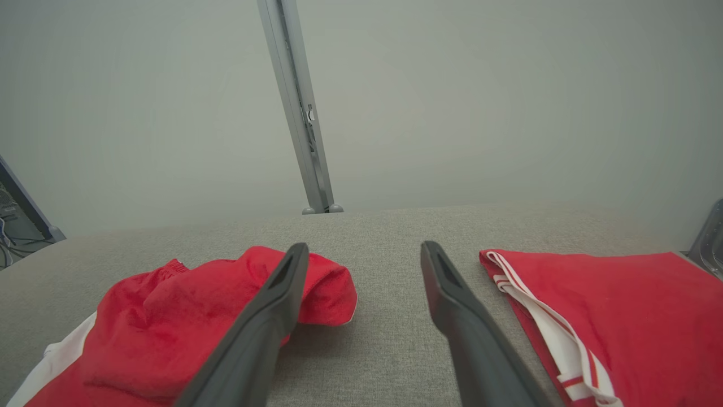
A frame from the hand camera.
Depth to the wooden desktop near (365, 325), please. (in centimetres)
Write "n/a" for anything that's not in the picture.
n/a
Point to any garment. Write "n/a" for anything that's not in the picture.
(187, 316)
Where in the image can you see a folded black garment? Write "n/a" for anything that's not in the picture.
n/a
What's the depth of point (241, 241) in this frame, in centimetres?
40.5 centimetres.
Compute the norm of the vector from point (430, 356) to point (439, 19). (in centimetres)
59.4 centimetres.
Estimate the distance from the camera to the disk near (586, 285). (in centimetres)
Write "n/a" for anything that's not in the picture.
n/a
